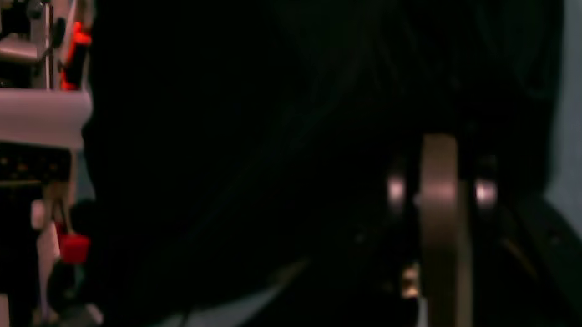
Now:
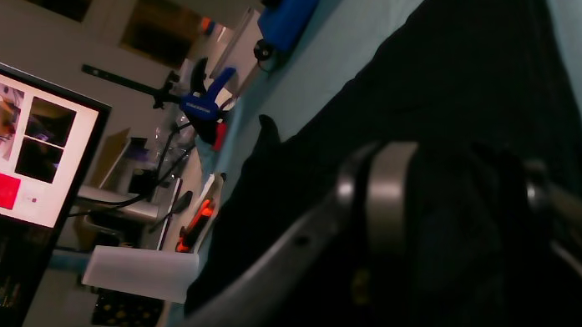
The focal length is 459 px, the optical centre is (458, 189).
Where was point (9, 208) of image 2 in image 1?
out of view
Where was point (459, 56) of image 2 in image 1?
out of view
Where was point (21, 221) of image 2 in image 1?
out of view
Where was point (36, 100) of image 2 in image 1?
out of view
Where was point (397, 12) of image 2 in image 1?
out of view
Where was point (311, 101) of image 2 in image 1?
out of view
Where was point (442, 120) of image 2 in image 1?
out of view
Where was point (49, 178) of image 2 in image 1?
out of view
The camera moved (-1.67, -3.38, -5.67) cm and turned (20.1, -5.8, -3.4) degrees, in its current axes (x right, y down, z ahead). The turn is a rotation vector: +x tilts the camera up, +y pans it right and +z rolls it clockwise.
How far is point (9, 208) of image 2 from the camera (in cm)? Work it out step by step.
Same point in image 1: out of view, so can't triangulate
Depth by eye: about 89.4 cm
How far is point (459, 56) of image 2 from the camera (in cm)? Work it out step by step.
Same point in image 1: out of view, so can't triangulate
Depth by eye: about 31.1 cm
